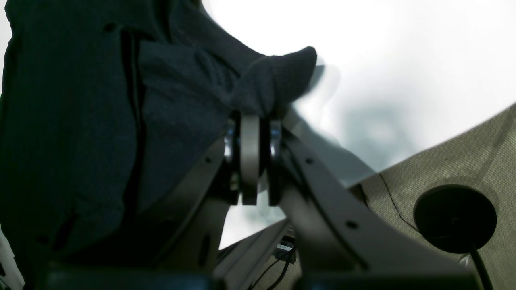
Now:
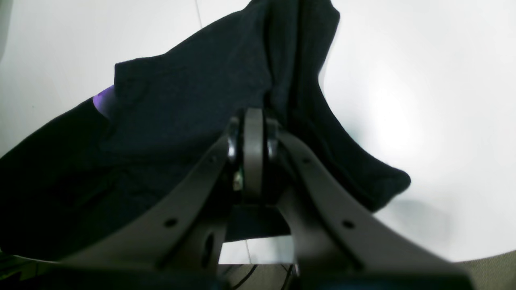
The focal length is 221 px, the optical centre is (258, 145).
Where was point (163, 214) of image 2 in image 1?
on the gripper
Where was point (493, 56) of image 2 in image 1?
out of view
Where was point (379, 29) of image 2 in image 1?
out of view
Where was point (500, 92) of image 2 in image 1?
out of view
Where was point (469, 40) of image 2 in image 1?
out of view
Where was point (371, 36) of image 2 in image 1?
out of view
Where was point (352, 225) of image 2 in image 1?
on the gripper
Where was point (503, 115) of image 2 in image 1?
out of view
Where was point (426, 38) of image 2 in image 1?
out of view
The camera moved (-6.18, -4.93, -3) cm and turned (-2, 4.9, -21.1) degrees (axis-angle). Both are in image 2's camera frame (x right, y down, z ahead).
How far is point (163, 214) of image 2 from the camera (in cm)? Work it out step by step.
Same point in image 1: it moves with the camera, so can't triangulate
Estimated depth ≈ 6.2 cm
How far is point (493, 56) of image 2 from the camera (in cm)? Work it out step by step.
Same point in image 1: out of view, so can't triangulate
Estimated depth ≈ 15.8 cm
